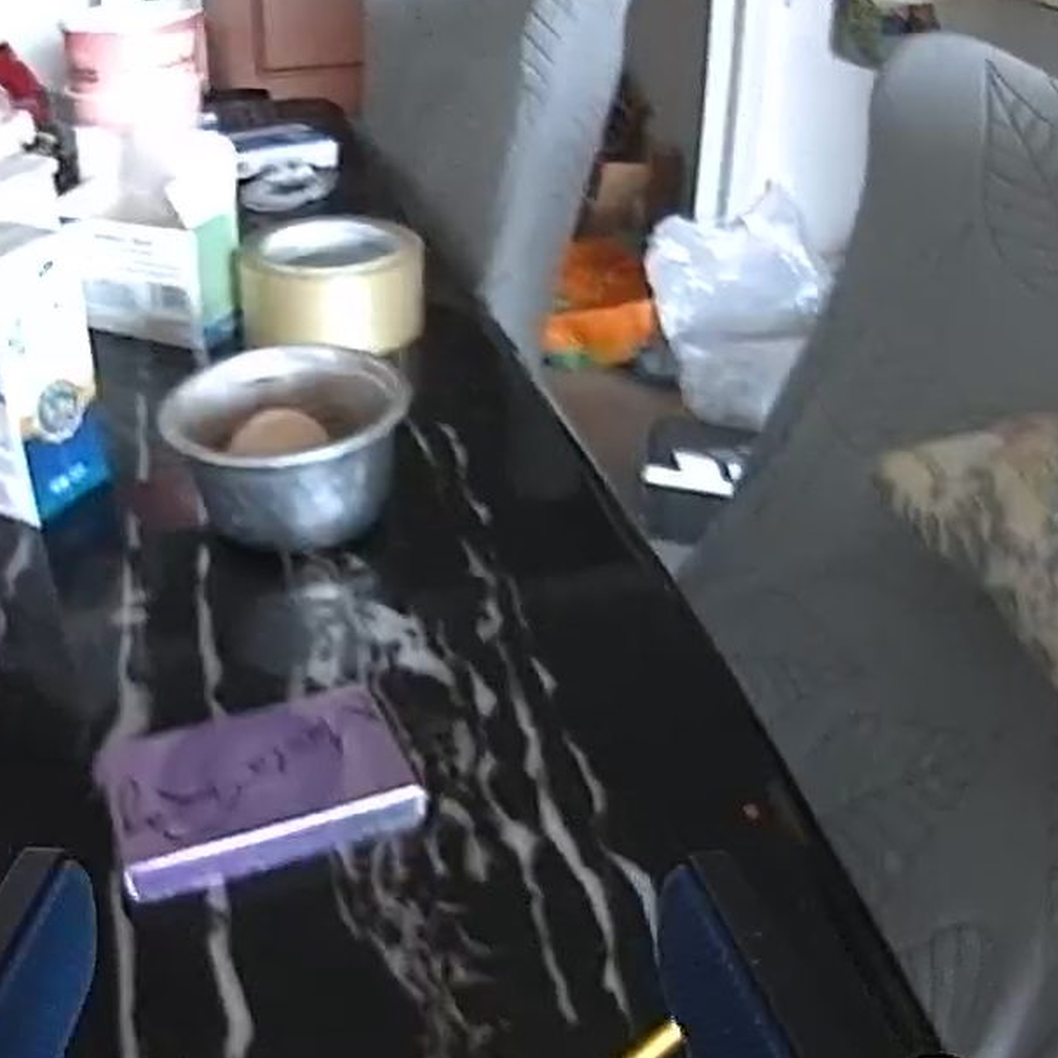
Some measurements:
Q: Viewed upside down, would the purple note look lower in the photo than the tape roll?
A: No
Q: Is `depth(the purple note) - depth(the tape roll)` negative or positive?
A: Negative
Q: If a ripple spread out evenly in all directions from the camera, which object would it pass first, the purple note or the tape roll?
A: The purple note
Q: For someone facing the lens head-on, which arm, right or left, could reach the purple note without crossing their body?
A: Right
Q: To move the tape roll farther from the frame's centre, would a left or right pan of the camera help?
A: Right
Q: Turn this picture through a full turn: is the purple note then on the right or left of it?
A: Left
